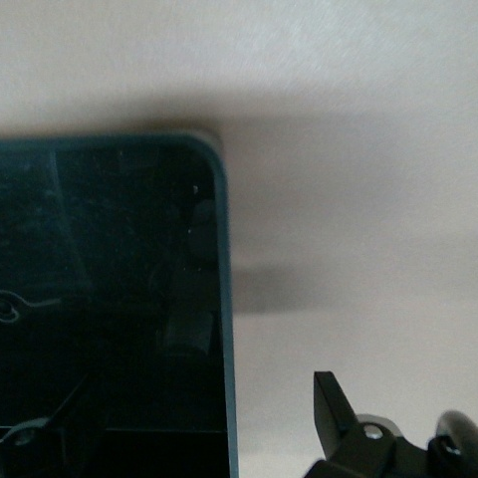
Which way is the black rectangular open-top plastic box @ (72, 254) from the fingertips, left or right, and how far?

left: 7.2 cm

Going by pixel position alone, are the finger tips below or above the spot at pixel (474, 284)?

below

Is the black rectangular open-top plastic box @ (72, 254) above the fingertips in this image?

yes

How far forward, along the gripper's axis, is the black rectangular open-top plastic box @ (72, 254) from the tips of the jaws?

3.9 cm

